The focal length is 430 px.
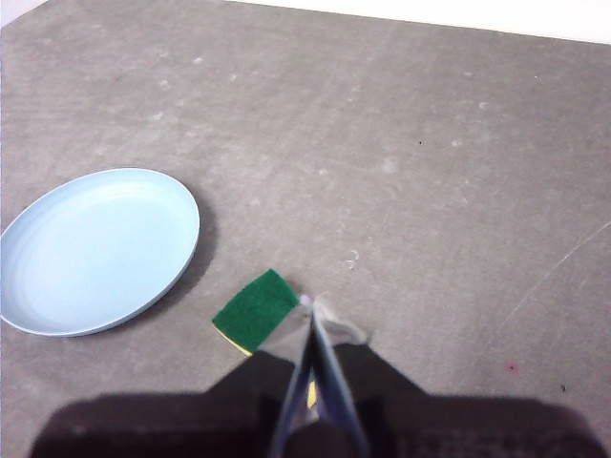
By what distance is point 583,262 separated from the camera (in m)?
0.40

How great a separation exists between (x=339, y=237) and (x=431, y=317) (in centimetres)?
12.0

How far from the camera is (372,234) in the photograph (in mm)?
436

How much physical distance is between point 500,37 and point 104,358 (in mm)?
677

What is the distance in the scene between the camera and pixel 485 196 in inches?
17.95

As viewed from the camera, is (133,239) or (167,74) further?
(167,74)

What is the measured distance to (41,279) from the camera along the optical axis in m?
0.42

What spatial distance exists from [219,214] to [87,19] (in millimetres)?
590

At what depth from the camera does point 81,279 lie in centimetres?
42.0

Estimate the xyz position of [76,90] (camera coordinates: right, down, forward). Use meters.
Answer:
(-0.353, -0.206, 0.646)

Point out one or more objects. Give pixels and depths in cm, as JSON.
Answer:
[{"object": "plate", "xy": [95, 249], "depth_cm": 44.2}, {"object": "cloth", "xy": [254, 312], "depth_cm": 34.7}]

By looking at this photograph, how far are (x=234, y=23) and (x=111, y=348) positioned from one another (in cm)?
59.5

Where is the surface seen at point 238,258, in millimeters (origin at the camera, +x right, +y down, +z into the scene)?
(-75, 30, 428)

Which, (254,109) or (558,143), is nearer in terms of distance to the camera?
(558,143)

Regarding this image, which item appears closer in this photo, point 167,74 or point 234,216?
point 234,216

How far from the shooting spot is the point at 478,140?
512 mm

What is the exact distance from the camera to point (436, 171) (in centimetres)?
48.5

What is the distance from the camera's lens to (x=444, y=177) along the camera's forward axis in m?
0.48
